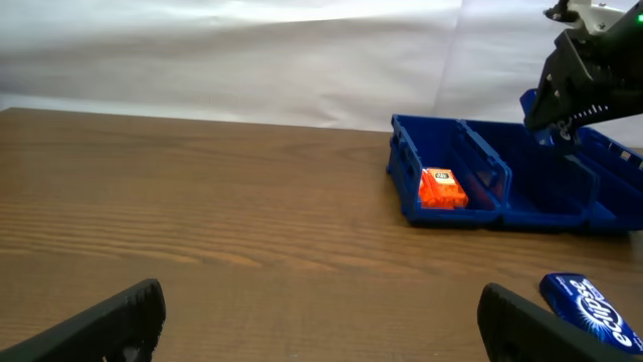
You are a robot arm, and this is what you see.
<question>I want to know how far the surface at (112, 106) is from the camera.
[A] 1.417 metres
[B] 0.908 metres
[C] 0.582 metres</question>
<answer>C</answer>
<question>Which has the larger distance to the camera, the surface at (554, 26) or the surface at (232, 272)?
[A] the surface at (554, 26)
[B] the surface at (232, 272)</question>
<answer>A</answer>
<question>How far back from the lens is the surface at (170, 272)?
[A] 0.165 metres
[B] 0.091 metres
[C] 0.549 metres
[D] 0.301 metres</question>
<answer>D</answer>
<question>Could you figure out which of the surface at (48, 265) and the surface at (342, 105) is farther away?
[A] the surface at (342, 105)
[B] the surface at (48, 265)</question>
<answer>A</answer>
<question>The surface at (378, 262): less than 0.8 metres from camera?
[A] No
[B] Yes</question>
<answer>B</answer>
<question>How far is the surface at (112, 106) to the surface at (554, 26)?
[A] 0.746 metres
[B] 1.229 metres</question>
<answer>A</answer>
